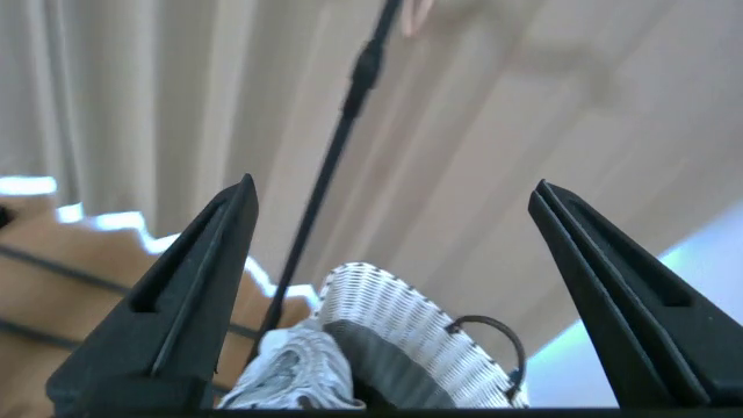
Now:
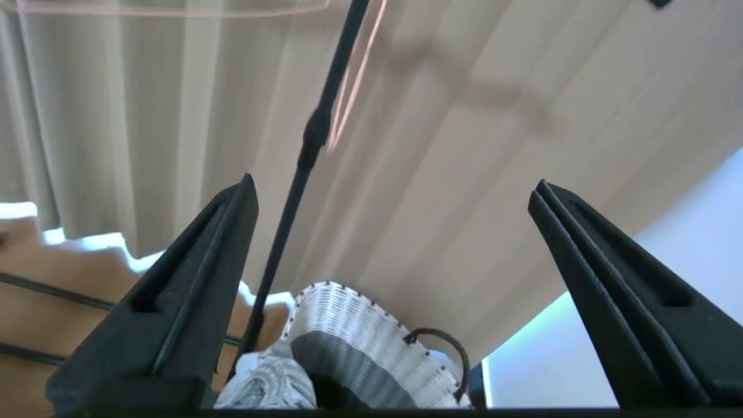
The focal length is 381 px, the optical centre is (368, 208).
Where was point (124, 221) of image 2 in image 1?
[144, 200]
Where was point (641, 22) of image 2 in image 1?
out of view
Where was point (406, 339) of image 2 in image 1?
[449, 329]
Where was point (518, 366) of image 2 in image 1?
[566, 372]
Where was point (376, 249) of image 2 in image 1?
[408, 239]
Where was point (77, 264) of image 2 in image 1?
[92, 244]
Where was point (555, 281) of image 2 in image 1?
hidden
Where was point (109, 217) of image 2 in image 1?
[128, 195]
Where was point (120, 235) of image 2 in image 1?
[138, 214]
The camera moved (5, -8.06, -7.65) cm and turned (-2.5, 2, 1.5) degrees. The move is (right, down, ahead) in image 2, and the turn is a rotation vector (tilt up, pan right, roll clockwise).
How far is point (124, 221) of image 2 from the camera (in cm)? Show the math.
Same point in image 1: (144, 200)
Lens distortion: small
Without the rotation = (144, 200) rotated by (2.5, -2, -1.5) degrees = (125, 189)
Parallax in y = 189 − 221 = -32 px
Pixels from centre = 189 − 208 = -19 px
Depth = (focal length × move down − pixels from centre × move ahead) ÷ parallax = (381 × (-8.06) − (-19) × (-7.65)) ÷ (-32) = (-3070.86 − 145.35) ÷ (-32) = -3216.21 ÷ (-32) = 100.5 cm
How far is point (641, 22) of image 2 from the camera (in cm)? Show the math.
Same point in image 1: out of view, so can't triangulate
Estimated depth ≈ 67.1 cm
